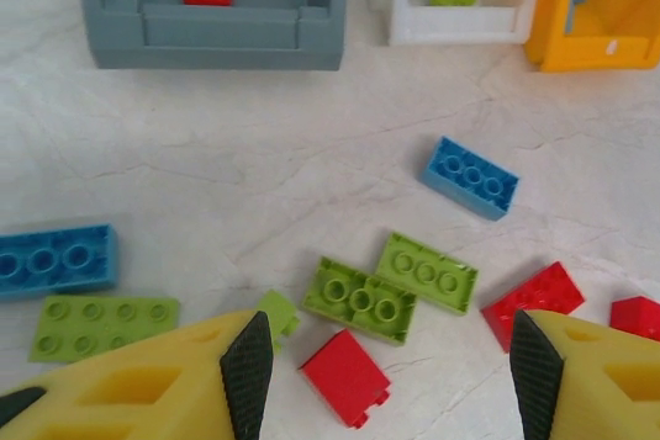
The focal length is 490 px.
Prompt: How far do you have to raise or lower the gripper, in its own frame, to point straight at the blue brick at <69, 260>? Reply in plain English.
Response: The TCP, moving up or down in the end effector's frame to center on the blue brick at <69, 260>, needs to go 9.0 centimeters down.

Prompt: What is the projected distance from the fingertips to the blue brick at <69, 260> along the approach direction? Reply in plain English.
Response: Moving straight along its axis, the tool tip reaches the level of the blue brick at <69, 260> after 13.6 centimeters.

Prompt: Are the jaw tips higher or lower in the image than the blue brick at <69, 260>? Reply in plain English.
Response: In the image, the jaw tips appear lower than the blue brick at <69, 260>.

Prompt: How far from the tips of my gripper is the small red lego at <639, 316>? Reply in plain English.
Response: The Euclidean distance from the gripper fingertips to the small red lego at <639, 316> is 28.8 centimeters.

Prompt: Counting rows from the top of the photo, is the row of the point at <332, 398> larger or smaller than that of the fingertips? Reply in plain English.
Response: The row number is larger for the point at <332, 398>.

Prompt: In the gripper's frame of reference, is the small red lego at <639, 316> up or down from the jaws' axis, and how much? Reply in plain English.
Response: For the arm to point straight at the small red lego at <639, 316>, its up/down shift in the tool frame is 16.3 centimeters down.

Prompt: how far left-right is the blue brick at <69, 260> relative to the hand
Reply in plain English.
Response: To be in line with the blue brick at <69, 260>, the fingertips should slide 16.9 centimeters left.

